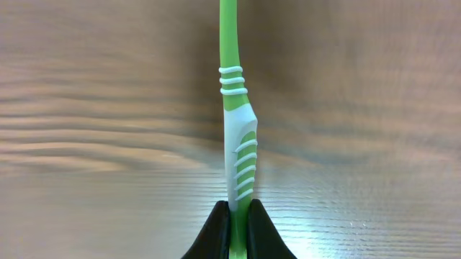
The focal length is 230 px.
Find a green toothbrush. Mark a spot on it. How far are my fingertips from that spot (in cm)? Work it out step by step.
Where the fingertips would meet: at (229, 212), depth ≈ 9.5 cm
Green toothbrush: at (240, 121), depth ≈ 7.8 cm
Ahead = object depth - fingertip depth = 7.8 - 9.5 = -1.7 cm
Right of the fingertips ≈ 0.4 cm
Down from the fingertips ≈ -3.7 cm
Straight-line distance = sqrt(ahead^2 + right^2 + down^2) = sqrt((-1.7)^2 + 0.4^2 + (-3.7)^2) = 4.1 cm
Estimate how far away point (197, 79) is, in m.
0.162
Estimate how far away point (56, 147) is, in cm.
17.7
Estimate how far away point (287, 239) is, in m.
0.165
